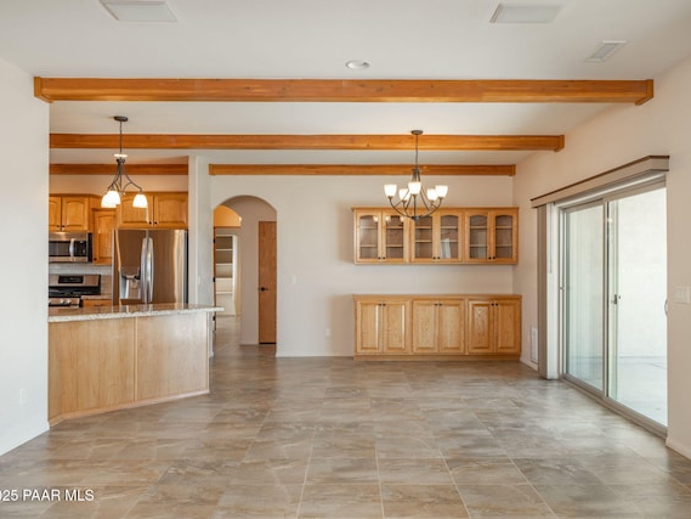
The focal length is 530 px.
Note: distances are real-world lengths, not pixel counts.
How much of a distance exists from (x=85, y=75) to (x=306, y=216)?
3951 mm

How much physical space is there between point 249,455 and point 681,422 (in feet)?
9.96

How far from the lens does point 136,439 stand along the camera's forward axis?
4.06 meters

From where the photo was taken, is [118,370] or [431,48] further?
[118,370]

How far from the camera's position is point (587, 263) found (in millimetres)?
5474

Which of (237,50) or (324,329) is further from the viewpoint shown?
(324,329)

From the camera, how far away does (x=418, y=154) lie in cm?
680

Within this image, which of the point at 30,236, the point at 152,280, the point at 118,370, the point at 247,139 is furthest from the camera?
the point at 152,280

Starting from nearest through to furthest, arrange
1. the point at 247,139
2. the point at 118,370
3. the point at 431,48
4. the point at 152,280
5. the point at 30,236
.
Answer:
the point at 431,48 < the point at 30,236 < the point at 118,370 < the point at 247,139 < the point at 152,280

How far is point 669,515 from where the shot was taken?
9.00 ft

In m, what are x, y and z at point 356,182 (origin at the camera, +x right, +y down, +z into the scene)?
(0.16, -1.11, 7.70)

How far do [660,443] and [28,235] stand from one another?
499 cm

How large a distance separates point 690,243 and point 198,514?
3532 millimetres

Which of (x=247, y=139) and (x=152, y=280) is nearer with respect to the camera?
(x=247, y=139)

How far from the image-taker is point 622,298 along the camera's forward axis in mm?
4686

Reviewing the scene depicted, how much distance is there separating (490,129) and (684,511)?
3920mm

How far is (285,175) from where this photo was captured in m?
7.67

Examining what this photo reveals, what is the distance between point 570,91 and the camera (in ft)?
13.2

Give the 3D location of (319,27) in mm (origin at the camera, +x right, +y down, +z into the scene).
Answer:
(-151, -1386, 3172)

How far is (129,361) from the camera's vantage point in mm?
4947

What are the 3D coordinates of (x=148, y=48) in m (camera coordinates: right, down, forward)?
(-1.29, -1.39, 3.52)

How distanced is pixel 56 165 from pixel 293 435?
562cm

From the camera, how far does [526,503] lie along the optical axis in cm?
288
